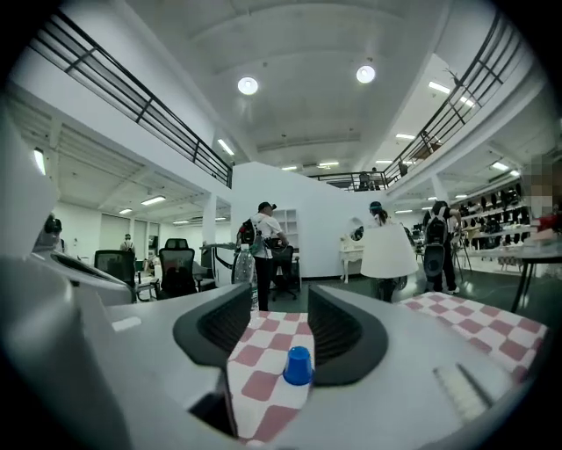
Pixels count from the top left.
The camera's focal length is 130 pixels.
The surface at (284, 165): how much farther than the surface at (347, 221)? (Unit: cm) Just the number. 420
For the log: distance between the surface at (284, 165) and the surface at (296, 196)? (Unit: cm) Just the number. 469
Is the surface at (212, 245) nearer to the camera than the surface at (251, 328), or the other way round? surface at (251, 328)
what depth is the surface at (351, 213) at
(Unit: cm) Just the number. 299
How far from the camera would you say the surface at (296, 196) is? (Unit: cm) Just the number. 323
